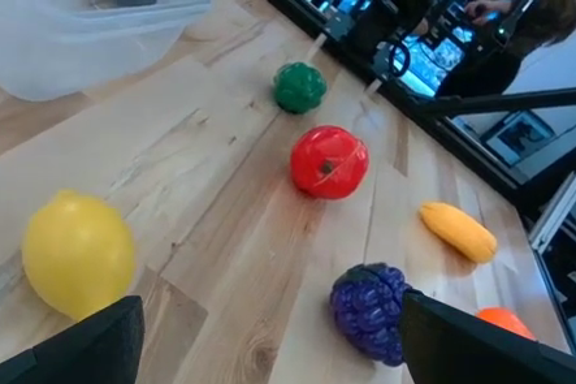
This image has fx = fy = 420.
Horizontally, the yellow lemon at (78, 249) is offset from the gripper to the left.
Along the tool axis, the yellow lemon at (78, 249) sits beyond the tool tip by 4.7cm.
